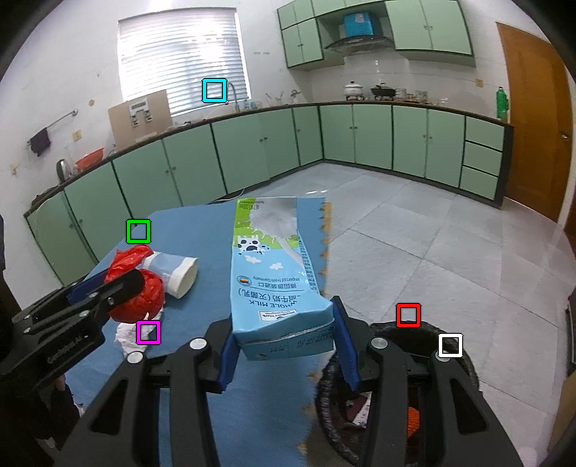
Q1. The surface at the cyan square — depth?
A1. 189.2 centimeters.

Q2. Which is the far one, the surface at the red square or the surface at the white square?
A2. The surface at the red square.

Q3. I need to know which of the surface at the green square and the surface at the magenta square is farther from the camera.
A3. The surface at the green square.

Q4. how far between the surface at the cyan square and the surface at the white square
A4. 272.0 centimeters.

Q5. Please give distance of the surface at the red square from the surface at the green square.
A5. 100.1 centimeters.

